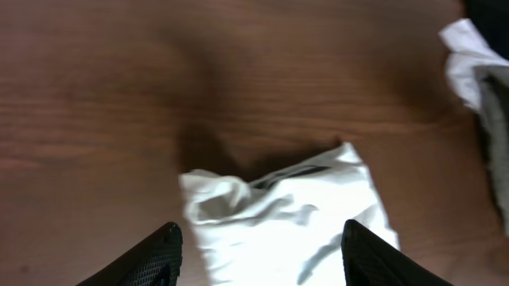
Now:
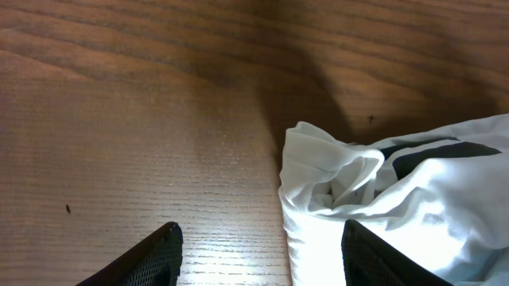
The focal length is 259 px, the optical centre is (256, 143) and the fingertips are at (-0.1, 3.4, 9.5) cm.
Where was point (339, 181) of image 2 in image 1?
[224, 203]
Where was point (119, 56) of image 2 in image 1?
[69, 147]
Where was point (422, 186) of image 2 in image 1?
[281, 197]
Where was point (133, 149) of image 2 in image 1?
[80, 212]
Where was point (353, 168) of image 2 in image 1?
[229, 191]
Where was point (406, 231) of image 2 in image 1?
[266, 225]
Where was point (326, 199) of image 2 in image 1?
[212, 213]
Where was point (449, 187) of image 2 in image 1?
[299, 195]
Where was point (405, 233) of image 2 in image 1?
[265, 227]
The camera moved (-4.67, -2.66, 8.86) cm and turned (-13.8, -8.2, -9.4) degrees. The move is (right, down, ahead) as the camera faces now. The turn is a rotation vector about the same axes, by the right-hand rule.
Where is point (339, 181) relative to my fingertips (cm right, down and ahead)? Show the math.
In image 1: (224, 203)
Lens distortion: small
With the camera's turn undone = (224, 203) rotated by (13.8, 8.2, 9.4) degrees = (258, 137)
Disparity in x = 258 - 339 = -81 px
Pixels from centre = 258 - 256 = 2 px
Depth = (focal length × move right - pixels from centre × move ahead) / disparity = (259 × (-4.67) - 2 × 8.86) / (-81) = (-1209.53 - 17.72) / (-81) = -1227.25 / (-81) = 15.2 cm
Right of the camera = (x - centre x) × depth / focal length = (339 - 256) × 15.2 / 259 = 4.9 cm
Down from the camera = (y - centre y) × depth / focal length = (181 - 143) × 15.2 / 259 = 2.2 cm
Offset = (right, down, depth) - fingertips = (4.9, 2.2, 15.2) - (-0.1, 3.4, 9.5) = (5.0, -1.2, 5.7) cm
Between the fingers? no
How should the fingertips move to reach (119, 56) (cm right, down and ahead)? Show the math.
In image 1: (69, 147)
Lens distortion: small
With the camera's turn undone = (69, 147) rotated by (13.8, 8.2, 9.4) degrees = (121, 60)
Disparity in y = 60 - 56 = 4 px, too small to triangulate
Depth by eye ≈ 18.0 cm
Right of the camera = (x - centre x) × depth / focal length = (119 - 256) × 18.0 / 259 = -9.5 cm
Down from the camera = (y - centre y) × depth / focal length = (56 - 143) × 18.0 / 259 = -6.0 cm
Offset = (right, down, depth) - fingertips = (-9.5, -6.0, 18.0) - (-0.1, 3.4, 9.5) = (-9.4, -9.4, 8.5) cm
Between the fingers? no
